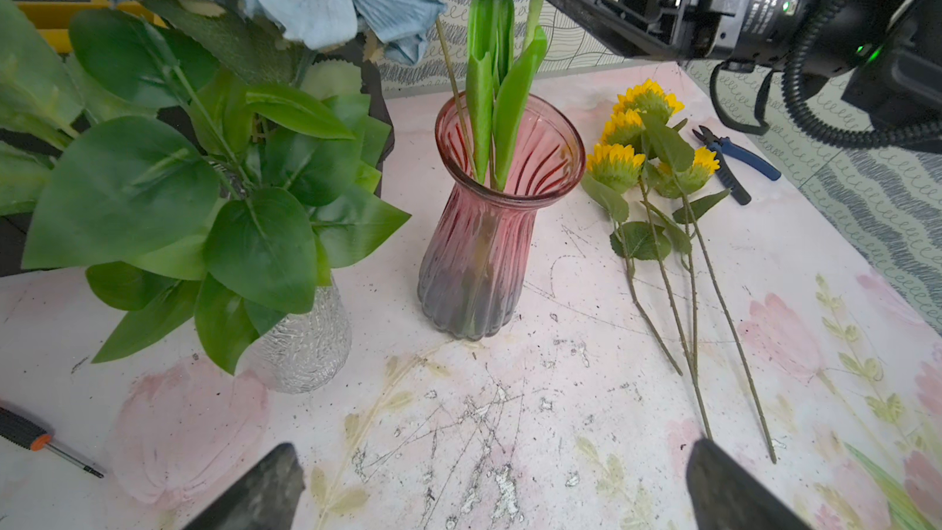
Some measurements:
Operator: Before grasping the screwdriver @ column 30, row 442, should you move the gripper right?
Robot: No
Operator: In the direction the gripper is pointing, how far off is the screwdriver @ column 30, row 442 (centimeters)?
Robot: I'd say 12.9 centimeters.
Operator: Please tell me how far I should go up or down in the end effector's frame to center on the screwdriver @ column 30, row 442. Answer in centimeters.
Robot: It's 16.0 centimeters down.
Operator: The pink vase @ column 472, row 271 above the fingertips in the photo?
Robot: Yes.
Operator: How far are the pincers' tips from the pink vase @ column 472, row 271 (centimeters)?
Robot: 22.3 centimeters from the fingertips.
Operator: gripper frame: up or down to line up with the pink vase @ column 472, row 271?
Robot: Move down.
